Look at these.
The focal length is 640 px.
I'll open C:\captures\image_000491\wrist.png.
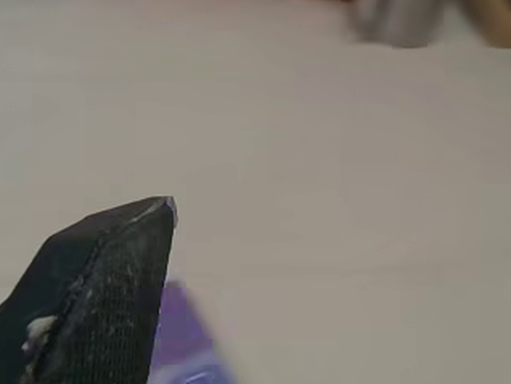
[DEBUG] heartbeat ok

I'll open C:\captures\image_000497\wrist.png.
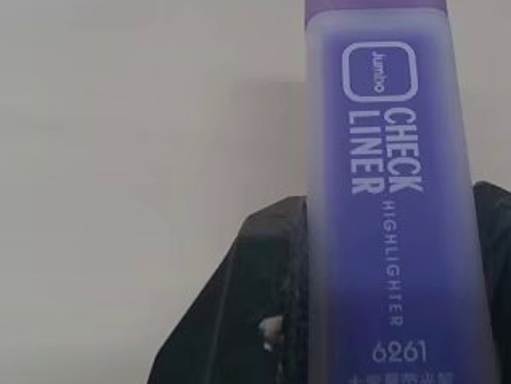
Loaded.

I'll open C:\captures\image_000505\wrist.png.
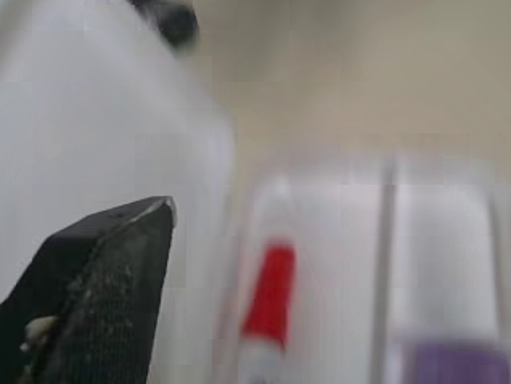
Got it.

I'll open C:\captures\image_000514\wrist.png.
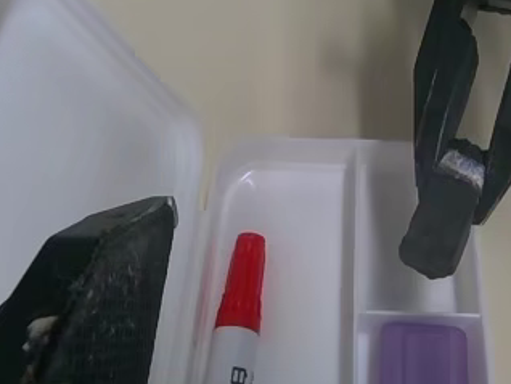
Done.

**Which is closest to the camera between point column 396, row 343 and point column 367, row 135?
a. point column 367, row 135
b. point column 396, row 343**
b.

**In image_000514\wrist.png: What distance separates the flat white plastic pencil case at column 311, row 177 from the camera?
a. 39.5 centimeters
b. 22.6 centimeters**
b.

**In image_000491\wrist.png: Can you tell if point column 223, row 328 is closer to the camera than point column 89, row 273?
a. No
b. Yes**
a.

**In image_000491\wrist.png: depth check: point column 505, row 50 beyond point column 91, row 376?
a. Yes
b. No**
a.

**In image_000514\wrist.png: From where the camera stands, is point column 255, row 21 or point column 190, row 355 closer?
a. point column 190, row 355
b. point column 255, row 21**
a.

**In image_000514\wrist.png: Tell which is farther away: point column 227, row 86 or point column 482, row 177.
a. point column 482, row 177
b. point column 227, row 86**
b.

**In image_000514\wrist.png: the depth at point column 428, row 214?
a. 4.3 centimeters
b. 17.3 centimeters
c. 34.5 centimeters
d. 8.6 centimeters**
b.

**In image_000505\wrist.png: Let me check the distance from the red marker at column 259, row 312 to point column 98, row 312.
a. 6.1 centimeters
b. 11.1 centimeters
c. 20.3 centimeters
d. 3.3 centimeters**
b.

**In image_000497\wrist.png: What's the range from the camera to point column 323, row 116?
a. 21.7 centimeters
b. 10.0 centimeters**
b.

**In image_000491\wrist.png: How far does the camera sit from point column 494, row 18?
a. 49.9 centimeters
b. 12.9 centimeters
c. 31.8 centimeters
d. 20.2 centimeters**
a.

